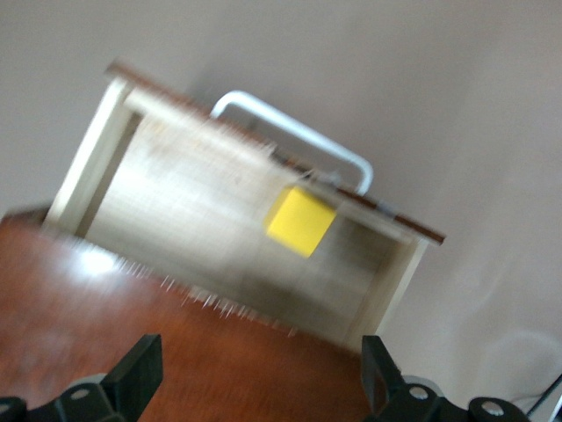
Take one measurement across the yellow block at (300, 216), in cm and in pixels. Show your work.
Actual size ≈ 5.2 cm
Edge pixels: (283, 244), (313, 196)
Apparent size = √((313 - 283)² + (244 - 196)²) = 57 px
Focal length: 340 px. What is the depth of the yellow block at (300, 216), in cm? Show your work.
Depth = focal length · actual size / apparent size = 340 · 5.2 / 57 = 31.0 cm
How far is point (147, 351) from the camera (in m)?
0.136
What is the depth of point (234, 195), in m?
0.345
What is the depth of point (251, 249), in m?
0.354
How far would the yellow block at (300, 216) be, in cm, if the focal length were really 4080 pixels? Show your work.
Depth = focal length · actual size / apparent size = 4080 · 5.2 / 57 = 372.2 cm
